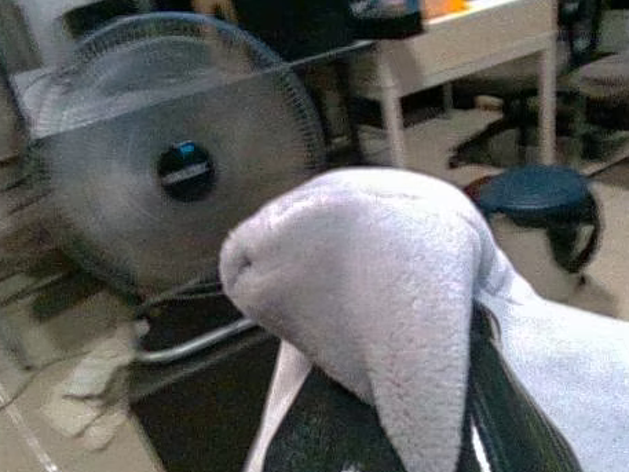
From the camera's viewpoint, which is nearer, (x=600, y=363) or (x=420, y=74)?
(x=600, y=363)

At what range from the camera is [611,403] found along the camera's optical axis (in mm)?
94

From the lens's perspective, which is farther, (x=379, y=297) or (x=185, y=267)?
(x=185, y=267)

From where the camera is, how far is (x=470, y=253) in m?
0.068

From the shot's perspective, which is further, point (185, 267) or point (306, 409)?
point (185, 267)

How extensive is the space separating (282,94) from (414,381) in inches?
34.37

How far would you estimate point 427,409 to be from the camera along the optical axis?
5.9 cm

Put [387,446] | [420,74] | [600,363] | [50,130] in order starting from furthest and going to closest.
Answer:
[420,74] → [50,130] → [600,363] → [387,446]

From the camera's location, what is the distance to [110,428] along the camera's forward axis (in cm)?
122.9

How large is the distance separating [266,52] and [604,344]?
851 mm

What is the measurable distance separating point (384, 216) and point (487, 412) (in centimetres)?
2.5

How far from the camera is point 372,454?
59 millimetres

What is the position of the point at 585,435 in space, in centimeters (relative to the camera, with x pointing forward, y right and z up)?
(9.0, 4.6, -3.4)

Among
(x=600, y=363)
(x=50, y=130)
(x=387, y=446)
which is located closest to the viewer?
(x=387, y=446)

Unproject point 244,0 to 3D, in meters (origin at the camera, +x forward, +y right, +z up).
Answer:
(1.014, -0.120, 0.409)

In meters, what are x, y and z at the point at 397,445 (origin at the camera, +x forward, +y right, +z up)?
(0.059, 0.009, -0.023)

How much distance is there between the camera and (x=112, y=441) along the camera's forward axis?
3.936 feet

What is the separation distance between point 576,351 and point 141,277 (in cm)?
89.1

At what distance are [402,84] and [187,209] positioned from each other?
560 mm

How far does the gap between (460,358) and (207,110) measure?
2.812 feet

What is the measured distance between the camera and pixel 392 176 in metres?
0.072

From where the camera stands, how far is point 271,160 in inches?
35.83

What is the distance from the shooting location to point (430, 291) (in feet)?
0.206
